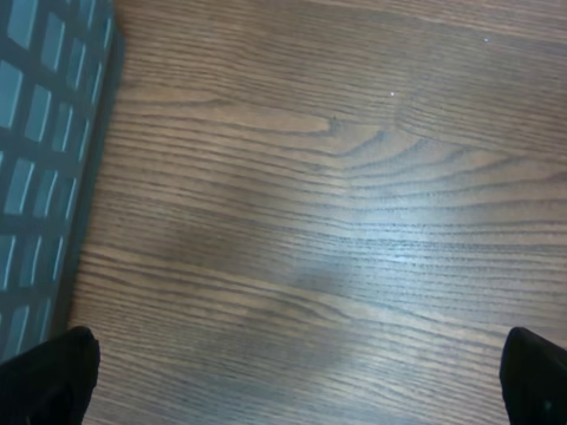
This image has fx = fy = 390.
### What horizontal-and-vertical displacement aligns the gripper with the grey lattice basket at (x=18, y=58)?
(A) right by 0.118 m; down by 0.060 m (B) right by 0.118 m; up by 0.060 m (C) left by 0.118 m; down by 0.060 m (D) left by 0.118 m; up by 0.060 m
(D) left by 0.118 m; up by 0.060 m

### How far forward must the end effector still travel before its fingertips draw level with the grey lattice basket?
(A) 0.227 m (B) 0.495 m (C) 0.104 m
(C) 0.104 m

